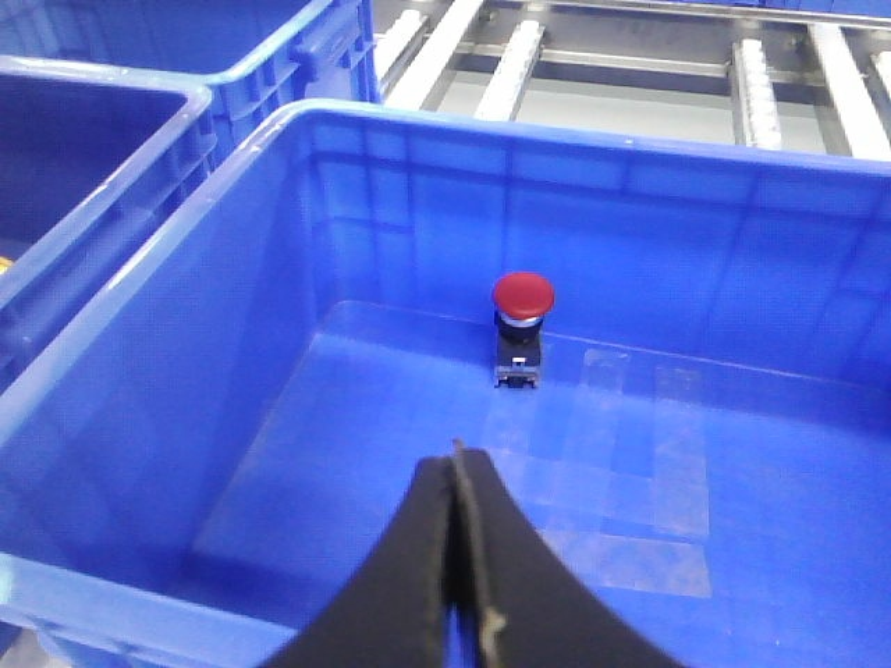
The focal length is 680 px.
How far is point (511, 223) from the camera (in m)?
0.44
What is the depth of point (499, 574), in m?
0.08
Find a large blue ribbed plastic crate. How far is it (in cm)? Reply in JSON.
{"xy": [212, 444], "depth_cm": 38.8}
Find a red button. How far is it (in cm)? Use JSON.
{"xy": [524, 292], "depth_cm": 42.4}
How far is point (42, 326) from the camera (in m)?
0.32
